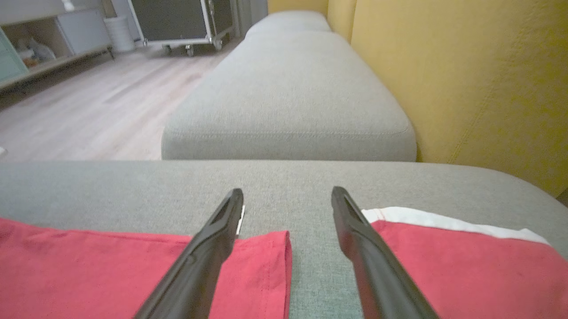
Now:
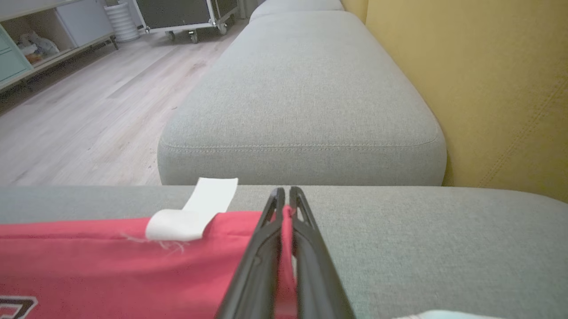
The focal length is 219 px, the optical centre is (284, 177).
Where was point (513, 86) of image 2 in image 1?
[463, 83]
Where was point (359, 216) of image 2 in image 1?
[339, 175]
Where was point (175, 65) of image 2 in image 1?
[171, 75]
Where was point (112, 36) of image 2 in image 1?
[109, 47]
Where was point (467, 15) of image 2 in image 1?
[429, 30]
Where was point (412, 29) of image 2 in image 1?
[388, 46]
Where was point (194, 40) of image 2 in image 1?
[190, 54]
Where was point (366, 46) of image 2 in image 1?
[349, 59]
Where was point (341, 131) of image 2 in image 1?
[327, 122]
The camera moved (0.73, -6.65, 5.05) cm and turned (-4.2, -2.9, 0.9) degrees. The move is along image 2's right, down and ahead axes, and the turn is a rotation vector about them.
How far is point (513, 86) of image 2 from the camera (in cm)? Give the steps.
In image 1: (463, 83)
Lens distortion: too large to triangulate
Estimated depth ≈ 28.5 cm
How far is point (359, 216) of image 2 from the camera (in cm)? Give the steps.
In image 1: (339, 175)
Lens distortion: small
With the camera's turn undone = (339, 175) rotated by (4.2, 2.9, -0.9) degrees = (351, 158)
Shift in y = 158 - 216 = -58 px
Pixels from centre = 158 - 177 = -19 px
Depth = (focal length · move down - pixels from centre · move ahead) / shift = (219 · (-6.65) - (-19) · 5.05) / (-58) = (-1456.35 - (-95.95)) / (-58) = -1360.4 / (-58) = 23.5 cm
